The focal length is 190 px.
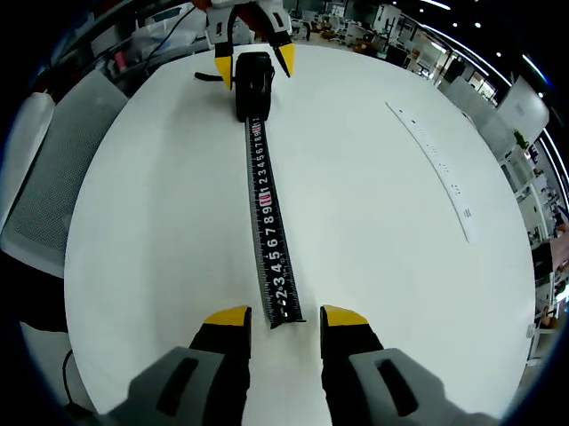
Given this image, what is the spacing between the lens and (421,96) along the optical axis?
382 millimetres

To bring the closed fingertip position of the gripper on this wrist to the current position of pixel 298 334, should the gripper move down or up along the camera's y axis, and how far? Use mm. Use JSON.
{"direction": "down", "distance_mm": 29}

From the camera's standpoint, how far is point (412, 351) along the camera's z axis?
124 millimetres

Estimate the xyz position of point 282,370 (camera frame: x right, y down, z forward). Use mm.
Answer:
(-5, 121, 116)

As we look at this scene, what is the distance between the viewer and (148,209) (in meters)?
0.16

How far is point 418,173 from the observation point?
0.22m

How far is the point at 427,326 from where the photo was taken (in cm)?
13.5

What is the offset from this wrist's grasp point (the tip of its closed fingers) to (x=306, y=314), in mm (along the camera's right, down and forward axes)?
(10, 14, 12)

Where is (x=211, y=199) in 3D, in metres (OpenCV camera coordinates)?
(-0.074, -0.020, 0.171)

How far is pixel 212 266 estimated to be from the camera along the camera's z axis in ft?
0.48

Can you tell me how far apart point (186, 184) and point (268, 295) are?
0.14 m

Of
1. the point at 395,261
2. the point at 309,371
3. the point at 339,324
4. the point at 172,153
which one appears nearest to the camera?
the point at 339,324

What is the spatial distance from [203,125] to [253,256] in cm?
19.1

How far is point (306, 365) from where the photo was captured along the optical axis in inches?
4.70

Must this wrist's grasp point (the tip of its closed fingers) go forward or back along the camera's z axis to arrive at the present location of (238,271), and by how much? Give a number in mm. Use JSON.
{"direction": "forward", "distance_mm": 22}

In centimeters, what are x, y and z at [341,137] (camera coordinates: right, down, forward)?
(7.1, -10.9, 22.4)

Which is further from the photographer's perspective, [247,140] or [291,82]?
[291,82]

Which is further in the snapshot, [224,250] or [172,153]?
[172,153]

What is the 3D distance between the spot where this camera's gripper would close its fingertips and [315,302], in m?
0.03

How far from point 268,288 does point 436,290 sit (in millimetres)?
182

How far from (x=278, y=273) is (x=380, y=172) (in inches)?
6.74

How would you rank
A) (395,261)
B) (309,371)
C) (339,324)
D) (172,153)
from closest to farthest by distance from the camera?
(339,324) < (309,371) < (395,261) < (172,153)

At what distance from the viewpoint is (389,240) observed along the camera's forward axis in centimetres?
17.0

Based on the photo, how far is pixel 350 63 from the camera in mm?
393

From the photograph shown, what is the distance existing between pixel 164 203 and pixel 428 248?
29.3 cm

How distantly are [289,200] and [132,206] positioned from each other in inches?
7.03

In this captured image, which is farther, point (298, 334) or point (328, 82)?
point (328, 82)
